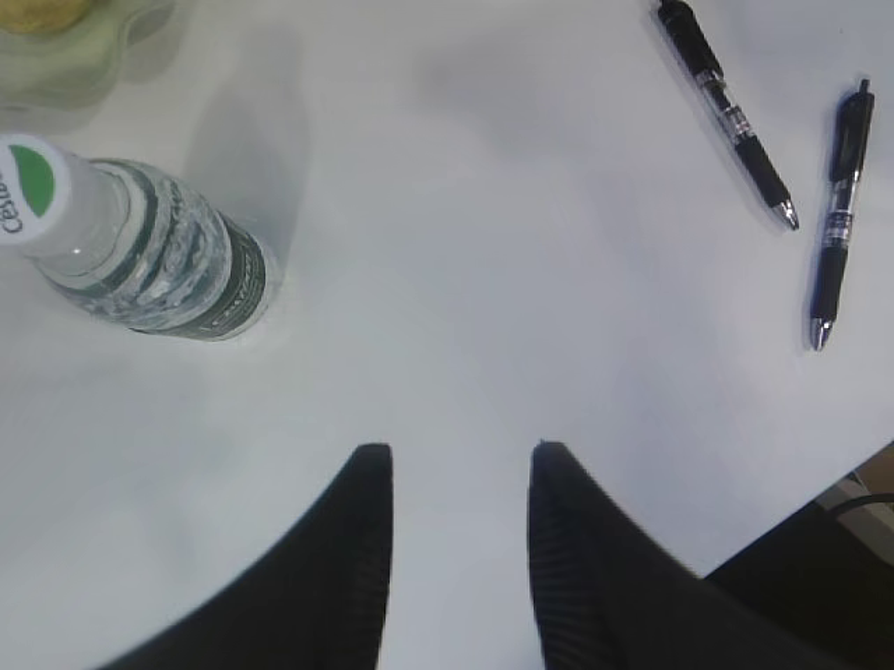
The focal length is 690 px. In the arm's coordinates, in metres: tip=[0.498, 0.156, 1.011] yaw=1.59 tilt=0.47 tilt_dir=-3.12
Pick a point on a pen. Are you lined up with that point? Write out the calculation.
Pen: at (855, 112)
Going straight down, the gripper lands at: (454, 417)
Error right in the image ≈ 0.210 m
Error up in the image ≈ 0.162 m
Image right, in the arm's axes = (cos(yaw), sin(yaw)) = (cos(1.59), sin(1.59)) = (-0.019, 1.000)
Image up, in the arm's axes = (-sin(yaw), cos(yaw)) = (-1.000, -0.019)
Move = error right × image right + error up × image up = 0.210 × (-0.019, 1.000) + 0.162 × (-1.000, -0.019) = (-0.166, 0.207) m
Goal = tip + move = (0.498, 0.156) + (-0.166, 0.207) = (0.332, 0.363) m
Distance to move = √((-0.166)² + 0.207²) = 0.265 m
Lined up (within 0.02 m)? 0.265 ≥ 0.02, so no
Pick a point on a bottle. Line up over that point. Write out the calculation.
Bottle: at (126, 240)
Going straight down, the gripper lands at: (454, 417)
Error right in the image ≈ -0.109 m
Error up in the image ≈ 0.064 m
Image right, in the arm's axes = (cos(yaw), sin(yaw)) = (cos(1.59), sin(1.59)) = (-0.019, 1.000)
Image up, in the arm's axes = (-sin(yaw), cos(yaw)) = (-1.000, -0.019)
Move = error right × image right + error up × image up = -0.109 × (-0.019, 1.000) + 0.064 × (-1.000, -0.019) = (-0.062, -0.110) m
Goal = tip + move = (0.498, 0.156) + (-0.062, -0.110) = (0.436, 0.046) m
Distance to move = √((-0.062)² + (-0.110)²) = 0.126 m
Lined up to begin with (within 0.02 m)? 0.126 ≥ 0.02, so no
